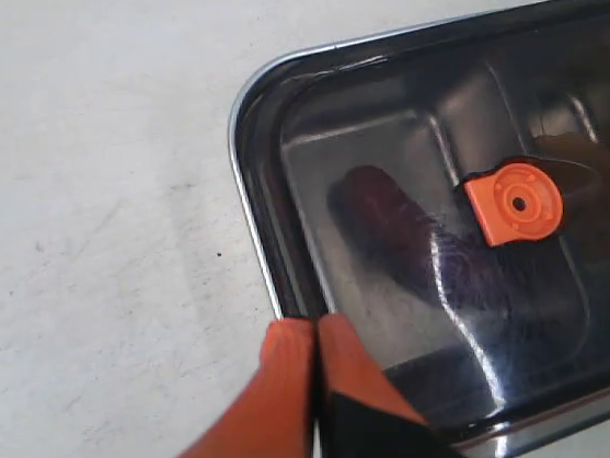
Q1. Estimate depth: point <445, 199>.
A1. 27.0 centimetres.

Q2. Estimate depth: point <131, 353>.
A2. 23.1 centimetres.

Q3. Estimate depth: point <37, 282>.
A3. 23.0 centimetres.

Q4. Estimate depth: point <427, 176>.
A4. 27.2 centimetres.

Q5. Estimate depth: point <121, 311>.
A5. 23.3 centimetres.

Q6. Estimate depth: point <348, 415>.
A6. 7.8 centimetres.

